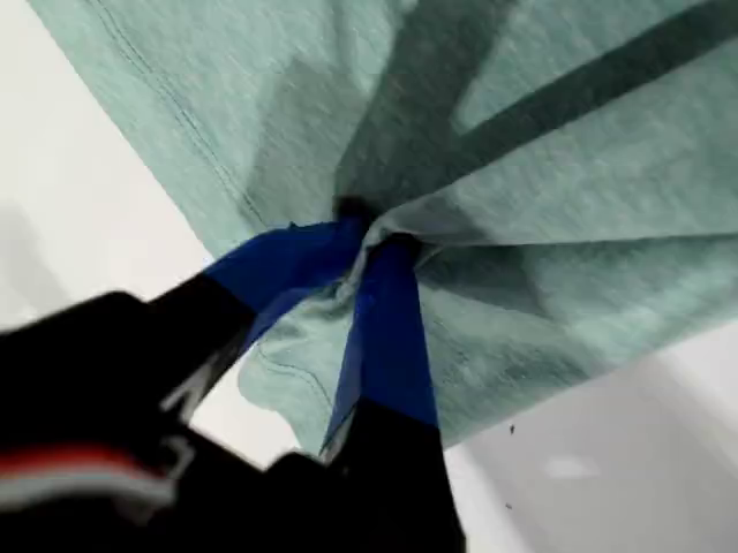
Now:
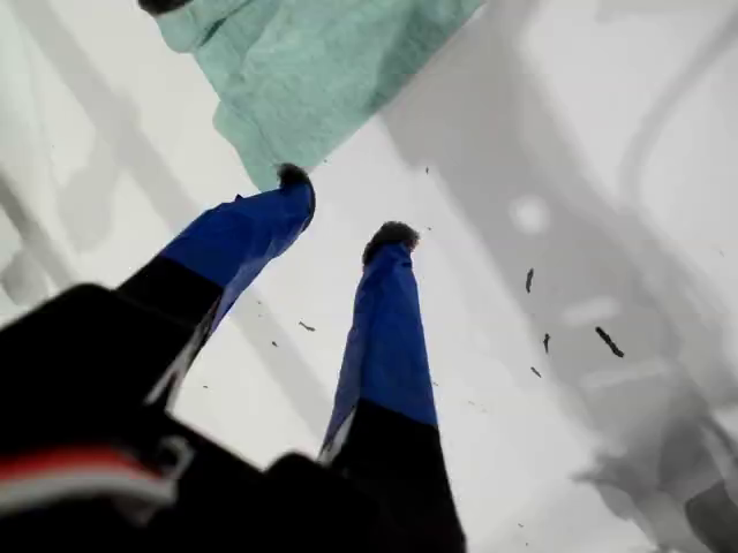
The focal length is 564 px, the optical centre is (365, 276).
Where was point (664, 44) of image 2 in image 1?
out of view
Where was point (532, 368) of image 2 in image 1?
out of view
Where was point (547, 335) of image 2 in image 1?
out of view
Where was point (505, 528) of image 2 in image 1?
out of view
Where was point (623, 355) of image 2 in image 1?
out of view
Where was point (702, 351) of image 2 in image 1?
out of view
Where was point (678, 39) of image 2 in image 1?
out of view
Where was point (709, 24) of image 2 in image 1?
out of view
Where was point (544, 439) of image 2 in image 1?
out of view
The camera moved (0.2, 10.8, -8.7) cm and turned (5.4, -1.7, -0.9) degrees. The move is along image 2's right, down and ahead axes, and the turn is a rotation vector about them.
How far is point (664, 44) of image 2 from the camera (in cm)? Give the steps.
In image 1: out of view, so can't triangulate
Depth by eye ≈ 18.5 cm
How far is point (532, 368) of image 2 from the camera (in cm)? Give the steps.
In image 1: out of view, so can't triangulate
Depth by eye ≈ 26.3 cm
